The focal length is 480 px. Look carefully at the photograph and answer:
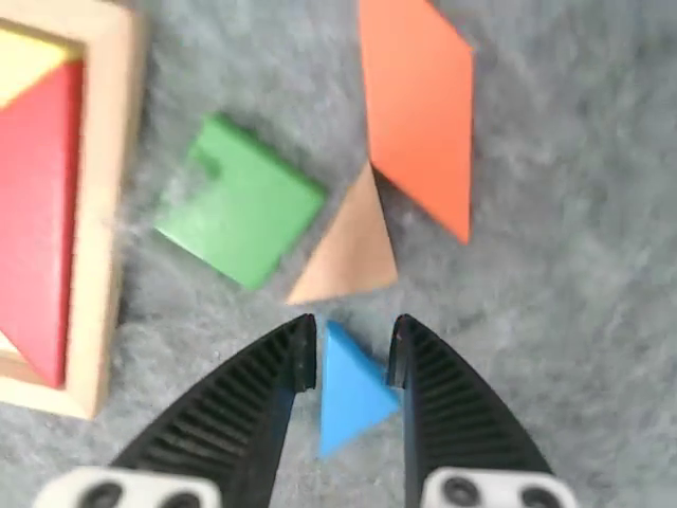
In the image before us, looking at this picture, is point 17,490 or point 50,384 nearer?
point 50,384

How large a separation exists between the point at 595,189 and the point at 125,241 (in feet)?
0.427

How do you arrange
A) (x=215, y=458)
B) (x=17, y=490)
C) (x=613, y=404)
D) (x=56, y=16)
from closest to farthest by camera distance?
1. (x=215, y=458)
2. (x=56, y=16)
3. (x=613, y=404)
4. (x=17, y=490)

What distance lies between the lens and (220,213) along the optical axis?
0.428ft

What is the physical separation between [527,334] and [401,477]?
71 millimetres

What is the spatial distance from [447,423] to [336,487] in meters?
0.106

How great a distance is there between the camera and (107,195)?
4.94 inches

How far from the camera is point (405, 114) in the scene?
0.395 ft

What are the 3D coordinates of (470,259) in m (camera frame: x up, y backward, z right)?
(-0.003, -0.140, 0.040)

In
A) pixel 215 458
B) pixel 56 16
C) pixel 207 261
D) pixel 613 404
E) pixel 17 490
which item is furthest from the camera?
pixel 17 490

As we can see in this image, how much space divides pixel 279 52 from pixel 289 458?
0.135 metres

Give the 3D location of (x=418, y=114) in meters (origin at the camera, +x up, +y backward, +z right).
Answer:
(0.033, -0.120, 0.021)

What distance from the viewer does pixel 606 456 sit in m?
0.168

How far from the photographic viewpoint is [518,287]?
14.3 cm

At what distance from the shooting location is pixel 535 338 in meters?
0.150

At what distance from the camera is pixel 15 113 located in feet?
0.386

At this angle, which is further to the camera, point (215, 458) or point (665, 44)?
point (665, 44)

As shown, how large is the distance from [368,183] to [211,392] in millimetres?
67

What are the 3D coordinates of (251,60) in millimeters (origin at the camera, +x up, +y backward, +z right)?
(47, -120, -20)

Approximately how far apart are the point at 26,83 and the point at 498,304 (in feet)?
0.456

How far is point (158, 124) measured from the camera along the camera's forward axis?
12.7cm

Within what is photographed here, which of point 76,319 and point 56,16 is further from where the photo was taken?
point 76,319

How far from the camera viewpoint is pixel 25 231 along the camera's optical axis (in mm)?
129
